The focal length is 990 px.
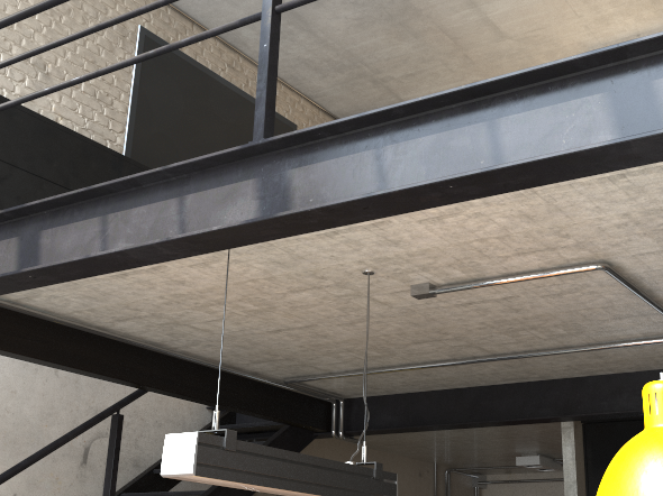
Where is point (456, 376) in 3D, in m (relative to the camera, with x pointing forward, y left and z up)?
(5.56, -0.70, -0.71)

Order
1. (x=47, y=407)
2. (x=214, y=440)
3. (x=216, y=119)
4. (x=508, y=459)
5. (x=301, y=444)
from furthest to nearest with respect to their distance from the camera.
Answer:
(x=508, y=459), (x=301, y=444), (x=47, y=407), (x=216, y=119), (x=214, y=440)

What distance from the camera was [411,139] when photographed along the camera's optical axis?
8.27 ft

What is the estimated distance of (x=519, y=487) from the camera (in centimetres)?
982

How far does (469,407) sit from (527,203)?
9.65 ft

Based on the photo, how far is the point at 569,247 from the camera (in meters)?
3.44

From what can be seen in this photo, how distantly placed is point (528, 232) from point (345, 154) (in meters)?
0.94

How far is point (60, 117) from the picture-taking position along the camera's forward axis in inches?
243

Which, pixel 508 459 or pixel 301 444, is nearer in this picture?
pixel 301 444

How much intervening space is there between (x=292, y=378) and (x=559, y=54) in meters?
3.61

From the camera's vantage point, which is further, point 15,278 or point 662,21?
point 662,21

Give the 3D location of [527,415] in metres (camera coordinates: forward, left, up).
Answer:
(5.57, -1.10, -0.94)

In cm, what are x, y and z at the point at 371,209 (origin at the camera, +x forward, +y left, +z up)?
(254, -10, 10)

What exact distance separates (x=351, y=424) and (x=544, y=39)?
3.31 meters

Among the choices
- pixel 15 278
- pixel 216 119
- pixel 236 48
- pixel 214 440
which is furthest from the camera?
pixel 236 48

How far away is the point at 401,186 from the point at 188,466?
100 centimetres

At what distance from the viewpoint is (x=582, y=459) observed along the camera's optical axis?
6.49 meters

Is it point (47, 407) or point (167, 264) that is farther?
point (47, 407)

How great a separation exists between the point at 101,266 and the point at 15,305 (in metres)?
1.41

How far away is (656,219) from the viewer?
3154 millimetres

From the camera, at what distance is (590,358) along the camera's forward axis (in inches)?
198

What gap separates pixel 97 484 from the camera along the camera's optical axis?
5975mm

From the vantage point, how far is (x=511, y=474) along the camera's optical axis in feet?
32.5
